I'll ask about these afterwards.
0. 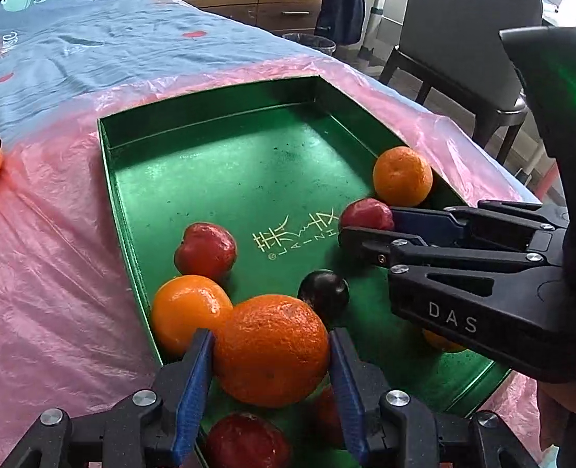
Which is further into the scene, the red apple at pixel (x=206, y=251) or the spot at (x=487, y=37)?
the spot at (x=487, y=37)
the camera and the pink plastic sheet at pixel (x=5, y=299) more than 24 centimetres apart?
no
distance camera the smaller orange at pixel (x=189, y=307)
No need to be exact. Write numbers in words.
thirteen centimetres
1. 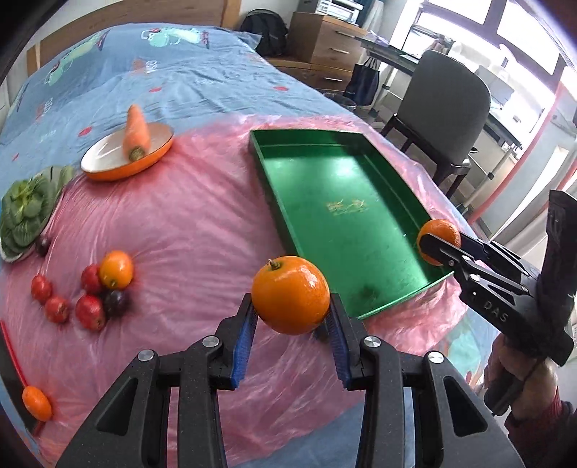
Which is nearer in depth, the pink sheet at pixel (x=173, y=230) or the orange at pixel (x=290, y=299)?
the orange
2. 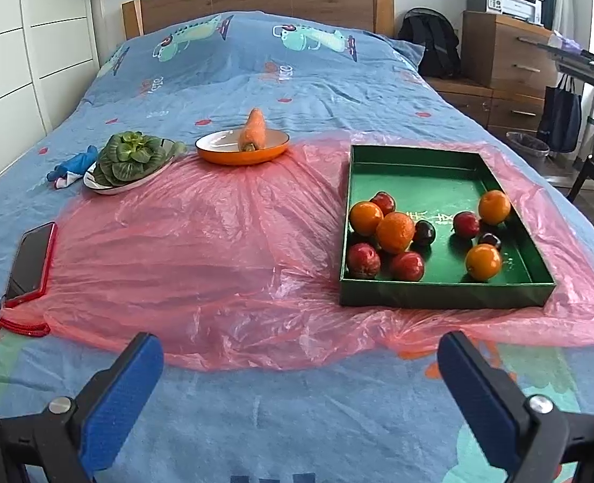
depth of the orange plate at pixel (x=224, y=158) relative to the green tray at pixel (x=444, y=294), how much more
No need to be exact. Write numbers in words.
twenty-five centimetres
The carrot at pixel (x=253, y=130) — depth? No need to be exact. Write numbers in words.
fifty-six centimetres
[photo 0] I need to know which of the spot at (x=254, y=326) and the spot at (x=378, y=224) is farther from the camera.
the spot at (x=378, y=224)
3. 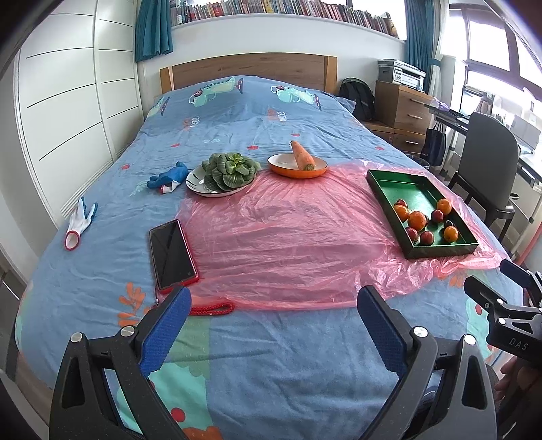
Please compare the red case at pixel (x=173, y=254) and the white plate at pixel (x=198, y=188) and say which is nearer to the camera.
the red case
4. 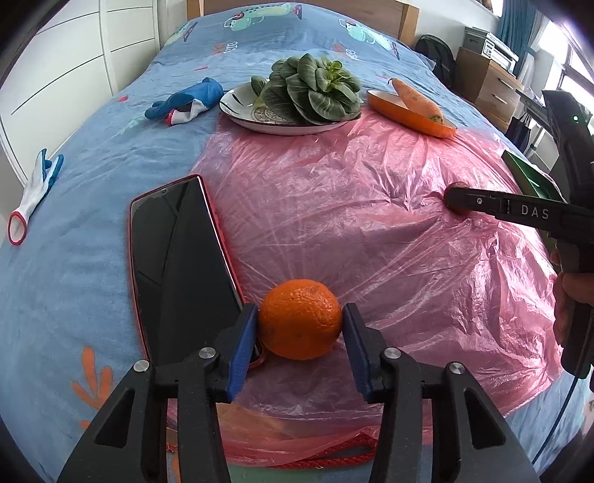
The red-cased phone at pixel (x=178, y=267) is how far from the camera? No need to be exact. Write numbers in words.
fourteen centimetres
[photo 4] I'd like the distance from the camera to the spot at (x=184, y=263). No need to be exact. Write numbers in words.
fourteen centimetres
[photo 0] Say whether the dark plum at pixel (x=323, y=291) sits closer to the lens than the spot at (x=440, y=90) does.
yes
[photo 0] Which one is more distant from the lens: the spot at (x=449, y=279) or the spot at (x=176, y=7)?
the spot at (x=176, y=7)
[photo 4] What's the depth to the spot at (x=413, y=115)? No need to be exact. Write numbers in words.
twenty-six centimetres
